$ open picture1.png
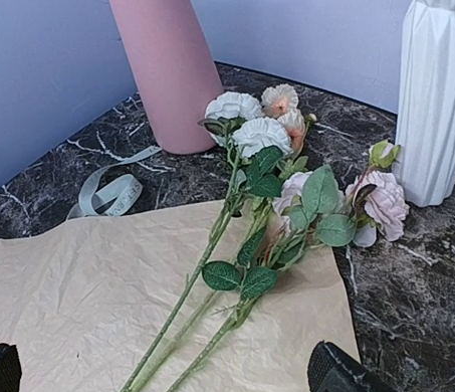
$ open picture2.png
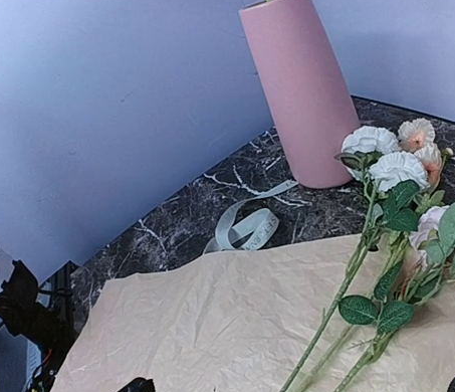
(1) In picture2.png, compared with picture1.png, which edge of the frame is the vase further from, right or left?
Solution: left
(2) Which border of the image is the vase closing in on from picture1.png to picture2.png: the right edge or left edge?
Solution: right edge
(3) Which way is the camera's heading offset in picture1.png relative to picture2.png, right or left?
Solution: right
